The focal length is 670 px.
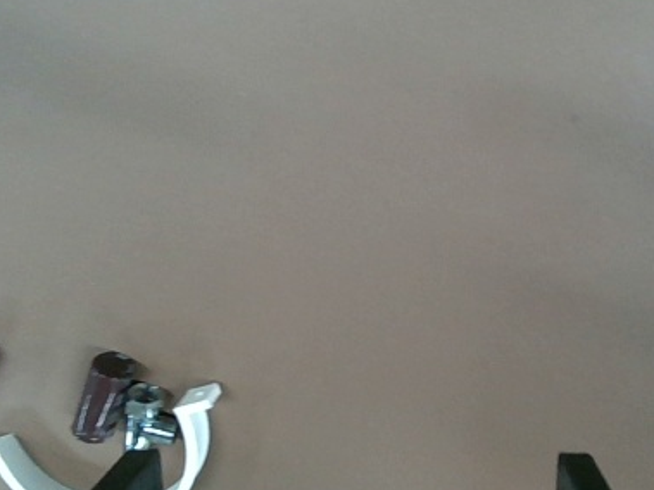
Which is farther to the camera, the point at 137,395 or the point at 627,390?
the point at 137,395

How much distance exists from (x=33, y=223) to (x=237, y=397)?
0.184 m

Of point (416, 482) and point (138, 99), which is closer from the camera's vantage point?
point (138, 99)

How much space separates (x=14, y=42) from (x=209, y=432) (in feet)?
0.967

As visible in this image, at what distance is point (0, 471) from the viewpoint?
52.2 cm

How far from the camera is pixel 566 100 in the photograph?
0.389m

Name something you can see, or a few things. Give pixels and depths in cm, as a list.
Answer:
- curved strip (199, 451): 49.9 cm

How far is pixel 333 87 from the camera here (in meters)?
0.409

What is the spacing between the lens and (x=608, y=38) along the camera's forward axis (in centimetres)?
37.3

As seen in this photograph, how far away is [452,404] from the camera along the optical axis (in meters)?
0.471

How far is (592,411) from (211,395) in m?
0.270

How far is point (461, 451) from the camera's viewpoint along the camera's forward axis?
483 mm

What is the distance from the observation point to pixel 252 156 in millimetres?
432

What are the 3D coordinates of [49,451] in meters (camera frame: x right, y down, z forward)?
(-0.211, 0.158, 0.538)

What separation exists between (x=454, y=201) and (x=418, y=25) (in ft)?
0.362

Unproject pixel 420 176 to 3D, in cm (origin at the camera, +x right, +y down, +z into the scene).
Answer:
(5.9, -4.3, 42.0)

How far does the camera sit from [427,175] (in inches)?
16.48

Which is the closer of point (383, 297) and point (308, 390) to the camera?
point (383, 297)
